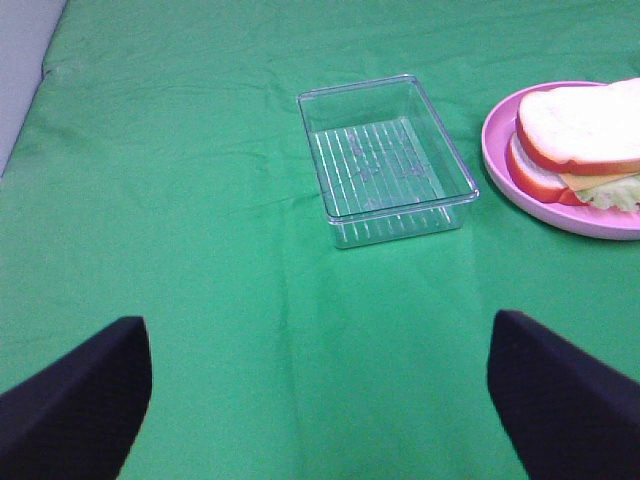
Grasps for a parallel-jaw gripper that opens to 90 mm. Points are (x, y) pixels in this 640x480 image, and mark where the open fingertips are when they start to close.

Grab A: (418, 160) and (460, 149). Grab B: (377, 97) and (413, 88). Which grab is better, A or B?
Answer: A

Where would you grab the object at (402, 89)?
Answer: [[399, 133], [468, 151]]

